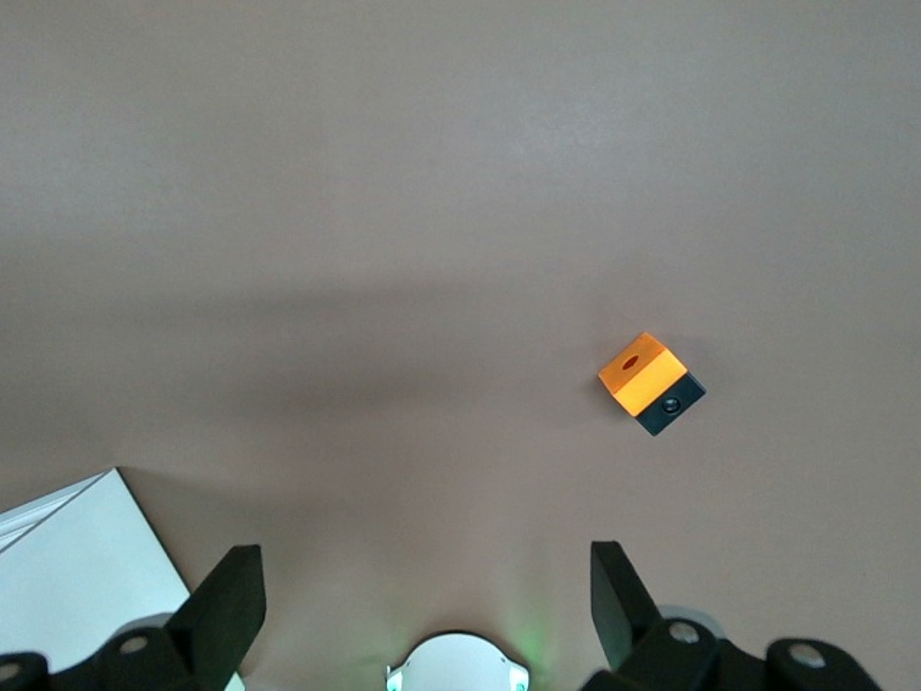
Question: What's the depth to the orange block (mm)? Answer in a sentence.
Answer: I'd estimate 554 mm.

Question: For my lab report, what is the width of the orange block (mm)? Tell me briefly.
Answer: About 69 mm across.

